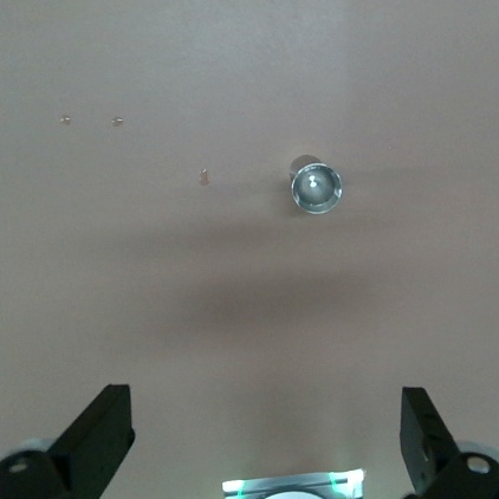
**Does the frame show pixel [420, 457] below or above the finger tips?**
below

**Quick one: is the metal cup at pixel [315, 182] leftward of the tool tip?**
no

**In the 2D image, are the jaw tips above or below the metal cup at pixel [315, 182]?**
below

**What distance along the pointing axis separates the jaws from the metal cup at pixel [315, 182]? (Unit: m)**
0.39 m

